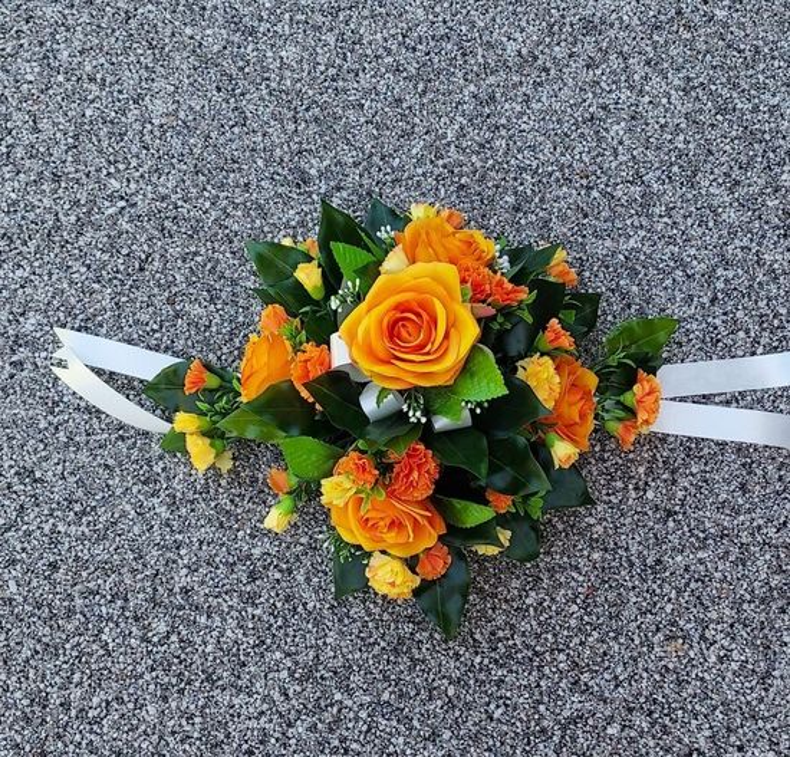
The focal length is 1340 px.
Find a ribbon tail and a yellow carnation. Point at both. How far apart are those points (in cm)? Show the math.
Ribbon tail: pixel (104, 394), depth ≈ 108.9 cm
Yellow carnation: pixel (391, 576), depth ≈ 97.7 cm
Gap across the image ≈ 26.9 cm
Depth gap = 108.9 - 97.7 = 11.2 cm
Distance = √(gap across the image² + depth gap²) = √(26.9² + 11.2²) = 29.1 cm
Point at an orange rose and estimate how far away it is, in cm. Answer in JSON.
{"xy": [412, 328], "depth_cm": 85.7}
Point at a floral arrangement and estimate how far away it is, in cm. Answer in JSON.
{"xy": [417, 394], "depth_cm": 91.0}
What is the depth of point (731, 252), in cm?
111.1
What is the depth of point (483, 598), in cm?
107.7
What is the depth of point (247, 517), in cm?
109.4
